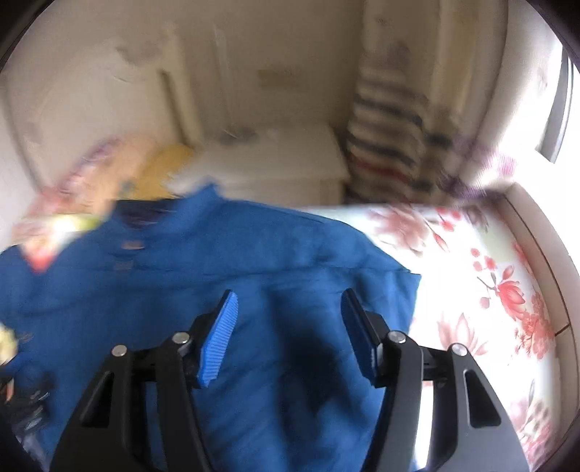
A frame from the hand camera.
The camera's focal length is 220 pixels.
Camera-to-spot at pixel column 375, row 95 range? No need to be exact.
477 mm
What's the camera's distance to the spot at pixel column 252, row 186? No need to be exact.
591 mm
distance camera the spot at pixel column 174, row 415
No need to be exact.
39 mm
